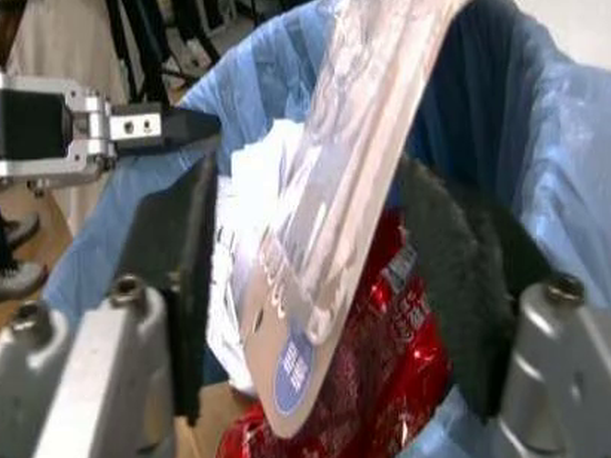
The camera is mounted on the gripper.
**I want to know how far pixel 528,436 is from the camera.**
I'd estimate 9.3 cm.

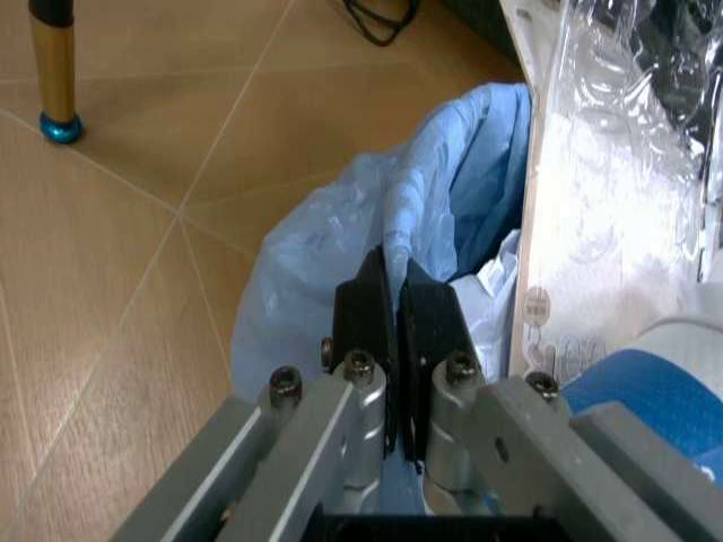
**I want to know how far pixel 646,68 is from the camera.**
I'd estimate 16.7 cm.

